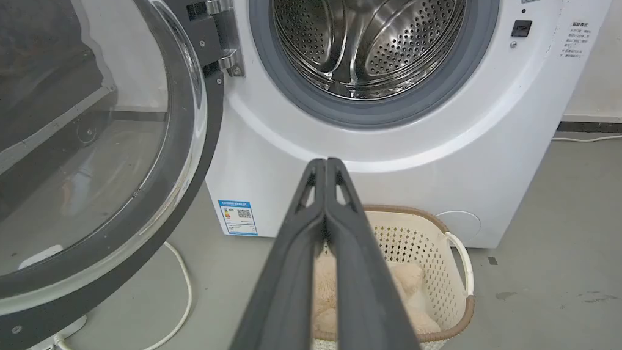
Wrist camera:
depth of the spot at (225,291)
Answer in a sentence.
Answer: The spot at (225,291) appears at a camera distance of 25.4 inches.
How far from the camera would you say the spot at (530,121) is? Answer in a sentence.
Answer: The spot at (530,121) lies at roughly 16.8 inches from the camera.
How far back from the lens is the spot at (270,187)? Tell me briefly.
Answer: The depth of the spot at (270,187) is 23.5 inches.
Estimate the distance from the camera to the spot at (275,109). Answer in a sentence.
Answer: From where the picture was taken, the spot at (275,109) is about 19.9 inches away.
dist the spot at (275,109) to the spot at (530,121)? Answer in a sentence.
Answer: The spot at (275,109) and the spot at (530,121) are 16.0 inches apart.
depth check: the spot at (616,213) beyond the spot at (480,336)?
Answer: Yes
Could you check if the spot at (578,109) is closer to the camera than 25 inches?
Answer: No
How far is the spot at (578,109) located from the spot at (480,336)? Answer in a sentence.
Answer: The segment joining the spot at (578,109) and the spot at (480,336) has a length of 35.2 inches.
